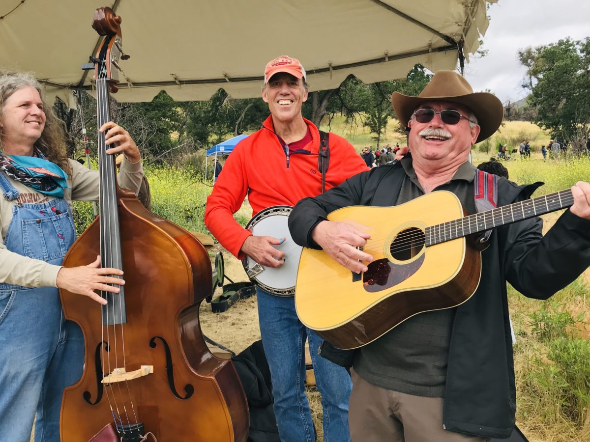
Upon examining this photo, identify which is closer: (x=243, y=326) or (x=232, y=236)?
(x=232, y=236)

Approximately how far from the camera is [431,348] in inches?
61.7

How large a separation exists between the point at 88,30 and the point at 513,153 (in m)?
29.4

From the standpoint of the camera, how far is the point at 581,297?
498 cm

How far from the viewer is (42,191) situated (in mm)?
1943

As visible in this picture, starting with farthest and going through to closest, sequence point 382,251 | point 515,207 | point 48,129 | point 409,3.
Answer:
1. point 409,3
2. point 48,129
3. point 382,251
4. point 515,207

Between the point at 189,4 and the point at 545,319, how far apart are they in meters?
4.38

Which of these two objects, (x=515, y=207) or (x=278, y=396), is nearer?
(x=515, y=207)

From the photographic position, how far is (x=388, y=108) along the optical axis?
21132 mm

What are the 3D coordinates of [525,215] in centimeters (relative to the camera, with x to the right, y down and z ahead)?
(71, -2, 132)

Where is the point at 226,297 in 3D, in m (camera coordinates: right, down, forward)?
(-0.98, 1.10, 6.00)

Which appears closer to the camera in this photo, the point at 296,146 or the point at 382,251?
the point at 382,251

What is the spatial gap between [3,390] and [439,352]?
1.87m

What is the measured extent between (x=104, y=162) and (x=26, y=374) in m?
1.03

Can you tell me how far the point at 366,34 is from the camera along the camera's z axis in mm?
3791

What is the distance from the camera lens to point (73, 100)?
4.75 m

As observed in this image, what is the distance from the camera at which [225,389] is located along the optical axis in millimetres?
1943

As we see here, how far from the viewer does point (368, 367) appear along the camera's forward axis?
1701 millimetres

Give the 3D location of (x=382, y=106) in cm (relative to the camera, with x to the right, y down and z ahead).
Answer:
(437, -570, 2109)

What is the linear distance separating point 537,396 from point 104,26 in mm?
3845

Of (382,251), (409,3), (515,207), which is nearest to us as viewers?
(515,207)

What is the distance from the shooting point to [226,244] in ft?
7.45

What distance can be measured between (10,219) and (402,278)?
1.72 metres
